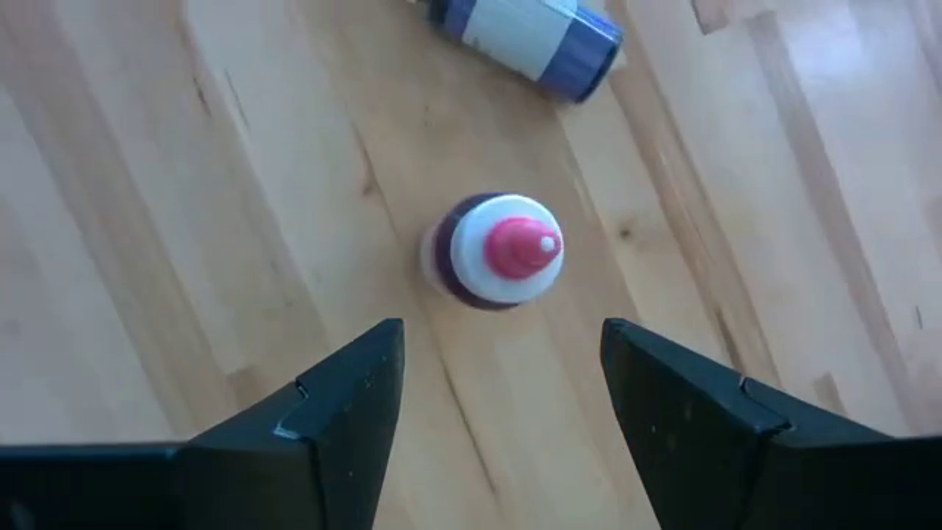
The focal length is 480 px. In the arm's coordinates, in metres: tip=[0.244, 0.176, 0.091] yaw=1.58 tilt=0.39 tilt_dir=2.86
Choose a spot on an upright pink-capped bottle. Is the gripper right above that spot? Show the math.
Upright pink-capped bottle: at (495, 252)
Spot straight below the gripper: (466, 309)
Gap right in the image ≈ -0.005 m, after correcting for the viewing angle (in raw pixels, the point is right of the landing spot)
Gap up in the image ≈ 0.021 m
Image right, in the arm's axes = (cos(yaw), sin(yaw)) = (cos(1.58), sin(1.58)) = (-0.009, 1.000)
Image up, in the arm's axes = (-sin(yaw), cos(yaw)) = (-1.000, -0.009)
Move = gap right × image right + gap up × image up = -0.005 × (-0.009, 1.000) + 0.021 × (-1.000, -0.009) = (-0.021, -0.005) m
Goal = tip + move = (0.244, 0.176) + (-0.021, -0.005) = (0.223, 0.171) m
Length of the move = √((-0.021)² + (-0.005)²) = 0.022 m
Lined up (within 0.02 m)? 0.022 ≥ 0.02, so no
